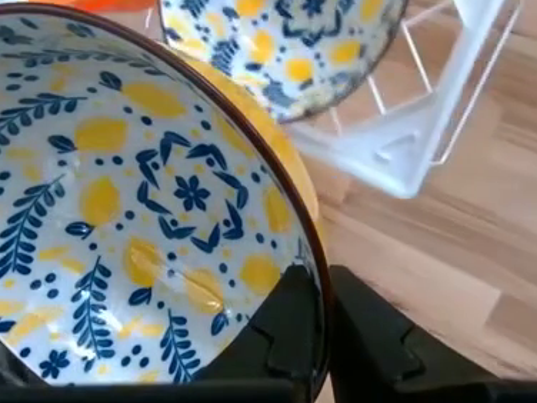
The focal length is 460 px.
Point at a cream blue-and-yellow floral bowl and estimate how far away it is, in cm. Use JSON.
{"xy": [283, 13], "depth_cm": 23.5}
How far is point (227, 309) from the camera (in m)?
0.14
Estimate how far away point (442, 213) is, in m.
0.37
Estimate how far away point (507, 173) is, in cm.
34.1
